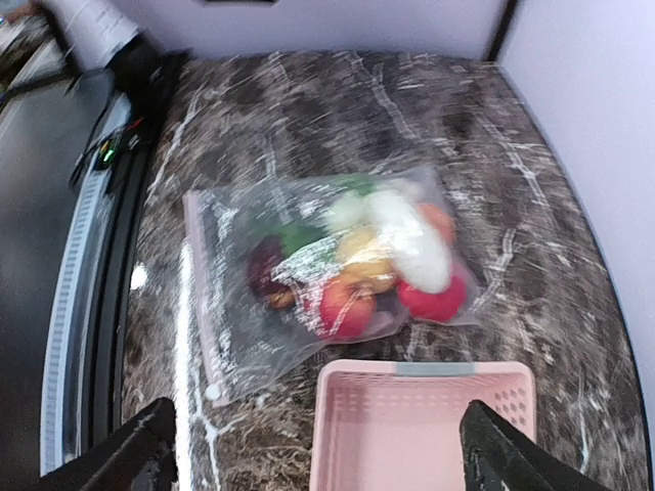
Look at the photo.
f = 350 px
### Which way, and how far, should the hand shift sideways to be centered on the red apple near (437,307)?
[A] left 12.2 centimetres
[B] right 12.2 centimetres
[B]

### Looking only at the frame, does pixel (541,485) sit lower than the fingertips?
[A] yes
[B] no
[A]

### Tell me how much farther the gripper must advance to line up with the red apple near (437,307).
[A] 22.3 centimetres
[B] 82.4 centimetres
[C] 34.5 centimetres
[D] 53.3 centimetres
[A]

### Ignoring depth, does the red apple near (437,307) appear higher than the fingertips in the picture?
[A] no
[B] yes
[B]

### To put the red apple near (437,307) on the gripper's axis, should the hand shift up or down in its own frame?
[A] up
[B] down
[B]

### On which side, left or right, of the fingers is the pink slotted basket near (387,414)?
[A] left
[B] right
[B]

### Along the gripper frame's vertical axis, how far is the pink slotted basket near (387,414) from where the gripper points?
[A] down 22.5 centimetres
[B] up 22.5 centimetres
[A]

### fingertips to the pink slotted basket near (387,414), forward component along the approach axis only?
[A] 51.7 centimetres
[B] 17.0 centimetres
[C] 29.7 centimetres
[B]

